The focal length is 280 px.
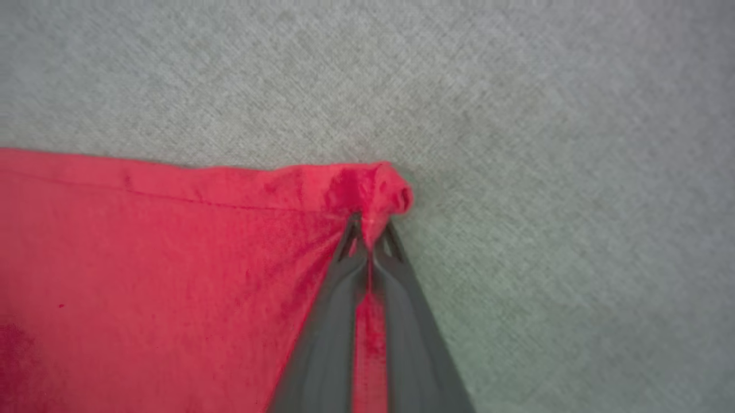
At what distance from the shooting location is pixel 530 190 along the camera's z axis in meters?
0.096

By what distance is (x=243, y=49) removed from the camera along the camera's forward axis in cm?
9.2

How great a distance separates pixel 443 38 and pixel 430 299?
0.089 metres

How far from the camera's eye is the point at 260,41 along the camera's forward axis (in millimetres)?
92

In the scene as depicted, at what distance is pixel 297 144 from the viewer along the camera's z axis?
0.094 m

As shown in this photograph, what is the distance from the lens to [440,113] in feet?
0.309

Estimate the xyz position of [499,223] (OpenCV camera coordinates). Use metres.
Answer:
(0.046, 0.007, 0.097)

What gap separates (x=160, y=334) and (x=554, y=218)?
0.481 ft

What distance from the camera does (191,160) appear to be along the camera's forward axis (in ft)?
0.312

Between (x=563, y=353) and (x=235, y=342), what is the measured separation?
12.0cm

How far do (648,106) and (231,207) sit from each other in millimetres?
151

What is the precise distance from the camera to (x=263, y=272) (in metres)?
0.097

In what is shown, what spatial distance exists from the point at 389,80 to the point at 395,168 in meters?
0.030

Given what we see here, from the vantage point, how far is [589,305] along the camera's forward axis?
10.0 centimetres

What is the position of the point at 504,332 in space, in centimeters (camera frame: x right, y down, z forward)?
(5.0, 4.7, 10.0)

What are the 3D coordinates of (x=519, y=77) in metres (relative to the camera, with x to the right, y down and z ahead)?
(0.052, -0.043, 0.094)

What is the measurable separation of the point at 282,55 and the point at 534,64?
8.5 cm

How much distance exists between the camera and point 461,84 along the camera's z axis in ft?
0.307
